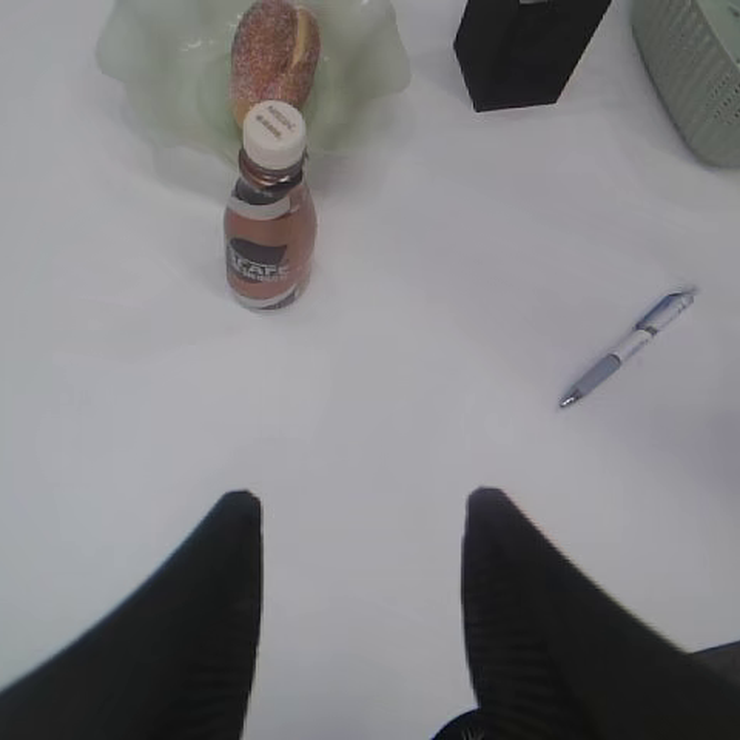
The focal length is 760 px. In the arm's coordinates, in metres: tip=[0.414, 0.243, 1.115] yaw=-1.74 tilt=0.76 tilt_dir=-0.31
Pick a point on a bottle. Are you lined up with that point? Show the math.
Bottle: at (272, 222)
Going straight down, the gripper lands at: (273, 624)
Offset right in the picture ≈ -0.015 m
Offset up in the picture ≈ 0.211 m
Picture right, in the arm's axes = (cos(yaw), sin(yaw)) = (cos(-1.74), sin(-1.74)) = (-0.168, -0.986)
Picture up, in the arm's axes = (-sin(yaw), cos(yaw)) = (0.986, -0.168)
Move = offset right * picture right + offset up * picture up = -0.015 * (-0.168, -0.986) + 0.211 * (0.986, -0.168) = (0.211, -0.021) m
Goal = tip + move = (0.414, 0.243) + (0.211, -0.021) = (0.625, 0.222) m
Distance to move = sqrt(0.211^2 + (-0.021)^2) = 0.212 m
Lined up (within 0.02 m)? 0.212 >= 0.02, so no
